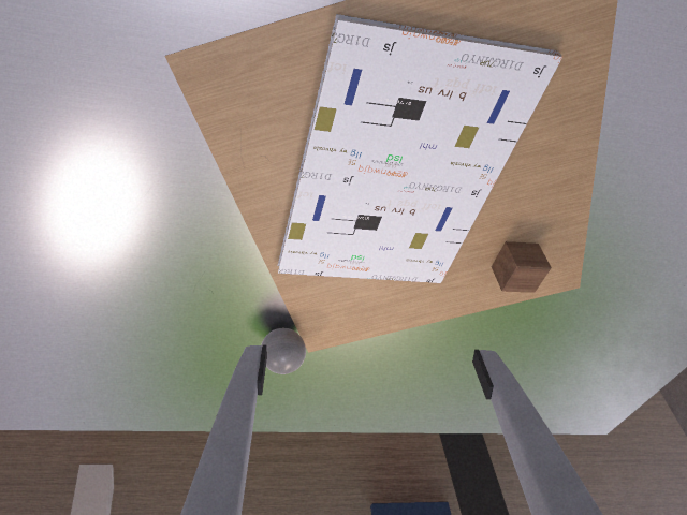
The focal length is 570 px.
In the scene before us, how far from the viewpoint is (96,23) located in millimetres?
364

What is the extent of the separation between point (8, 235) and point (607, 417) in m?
0.847

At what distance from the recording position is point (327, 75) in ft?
1.326

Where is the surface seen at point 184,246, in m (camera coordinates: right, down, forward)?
(-0.145, -0.010, 0.516)

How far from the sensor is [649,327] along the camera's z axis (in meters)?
0.725

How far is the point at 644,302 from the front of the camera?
0.683 metres

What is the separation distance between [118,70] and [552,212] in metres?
0.397

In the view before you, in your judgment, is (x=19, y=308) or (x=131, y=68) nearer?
(x=131, y=68)

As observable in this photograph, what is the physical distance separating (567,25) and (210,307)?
0.401 metres

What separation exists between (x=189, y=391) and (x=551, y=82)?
1.690ft

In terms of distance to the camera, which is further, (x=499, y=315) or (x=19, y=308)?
(x=499, y=315)

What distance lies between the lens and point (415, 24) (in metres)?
0.397

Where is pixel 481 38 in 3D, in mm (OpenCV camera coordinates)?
(97, -155, 412)

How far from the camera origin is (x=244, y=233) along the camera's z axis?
51.5 centimetres

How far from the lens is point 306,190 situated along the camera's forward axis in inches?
18.75

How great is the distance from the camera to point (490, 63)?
0.417m
